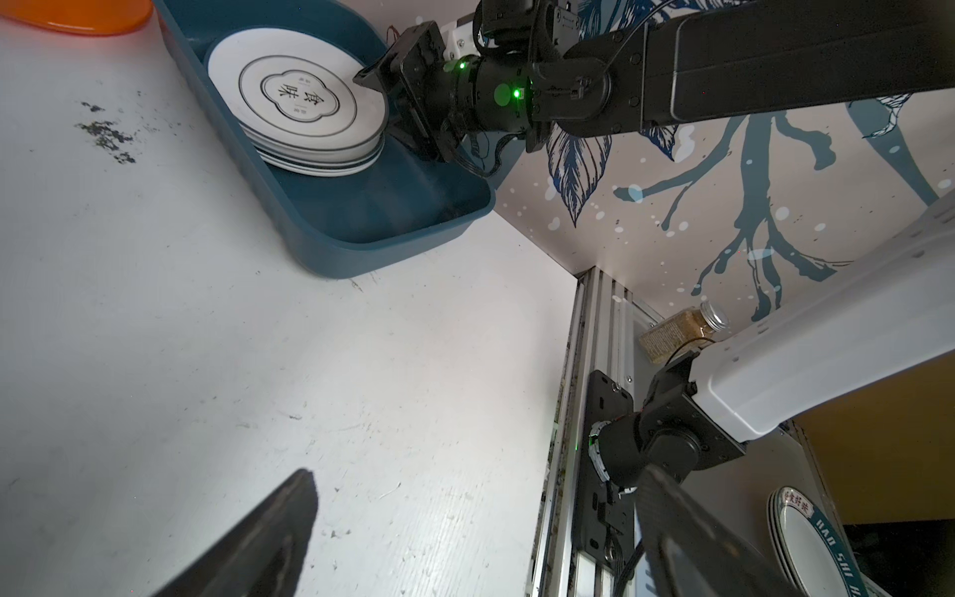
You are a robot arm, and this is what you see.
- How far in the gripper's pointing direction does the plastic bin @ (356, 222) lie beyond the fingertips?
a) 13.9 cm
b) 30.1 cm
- b
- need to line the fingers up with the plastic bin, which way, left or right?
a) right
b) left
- b
